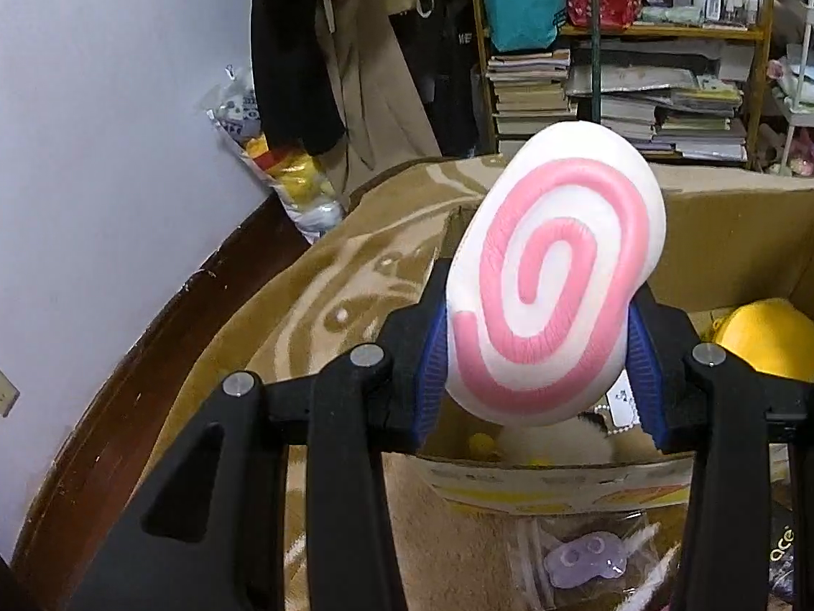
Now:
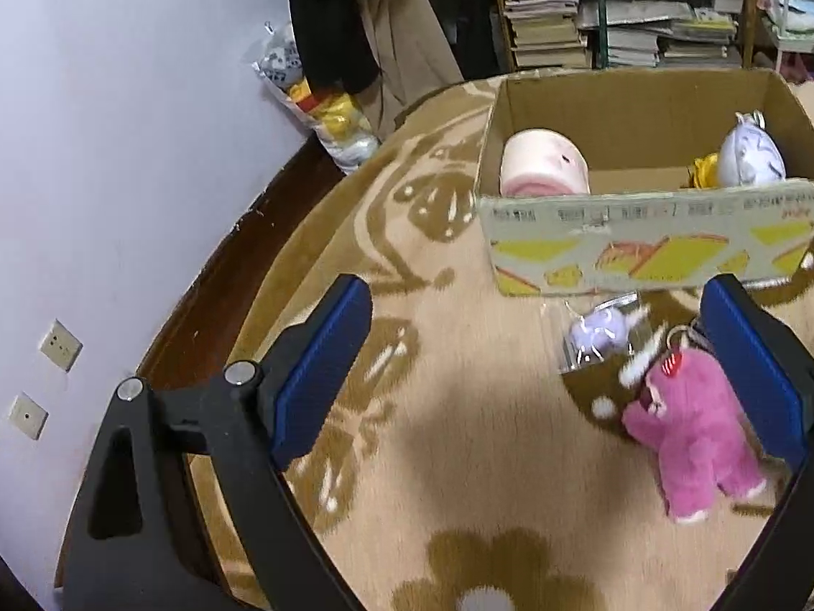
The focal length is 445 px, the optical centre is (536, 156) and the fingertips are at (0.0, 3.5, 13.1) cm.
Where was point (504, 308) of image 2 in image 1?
[460, 523]
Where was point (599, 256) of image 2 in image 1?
[600, 497]
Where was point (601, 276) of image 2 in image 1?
[599, 507]
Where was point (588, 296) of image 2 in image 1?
[577, 517]
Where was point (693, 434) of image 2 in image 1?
out of view
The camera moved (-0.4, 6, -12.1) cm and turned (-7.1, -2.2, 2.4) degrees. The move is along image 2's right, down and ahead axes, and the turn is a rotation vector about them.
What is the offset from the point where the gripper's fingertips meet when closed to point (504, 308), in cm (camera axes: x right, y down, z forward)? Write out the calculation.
In image 1: (460, 523)
Lens distortion: too large to triangulate
Depth by eye: about 33.0 cm
Right of the camera: about -2.5 cm
Down from the camera: about 11.7 cm
From the fingertips = (right, down, depth) - fingertips = (-2.5, 11.7, 33.0) - (0.0, 3.5, 13.1) = (-2.5, 8.2, 19.9) cm
Would closing now pinch that exact spot? no
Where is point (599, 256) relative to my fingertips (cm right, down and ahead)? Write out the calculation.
In image 1: (600, 497)
Lens distortion: too large to triangulate
Depth by eye: about 29.2 cm
Right of the camera: about 4.2 cm
Down from the camera: about 6.7 cm
From the fingertips = (right, down, depth) - fingertips = (4.2, 6.7, 29.2) - (0.0, 3.5, 13.1) = (4.2, 3.2, 16.1) cm
Would closing now pinch that exact spot? no
